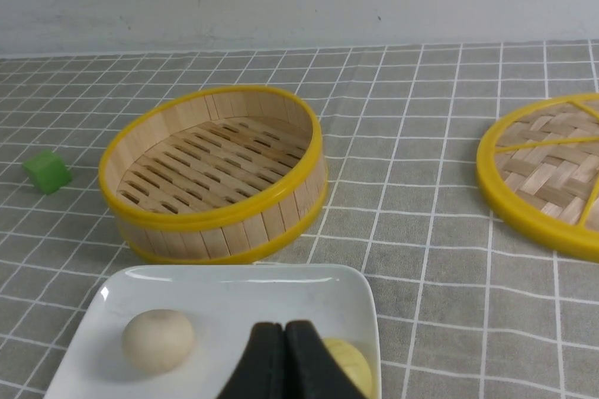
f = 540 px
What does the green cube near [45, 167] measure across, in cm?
4.2 cm
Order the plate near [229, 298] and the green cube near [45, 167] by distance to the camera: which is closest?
The plate
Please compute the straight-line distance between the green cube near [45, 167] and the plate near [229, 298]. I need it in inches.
12.3 in
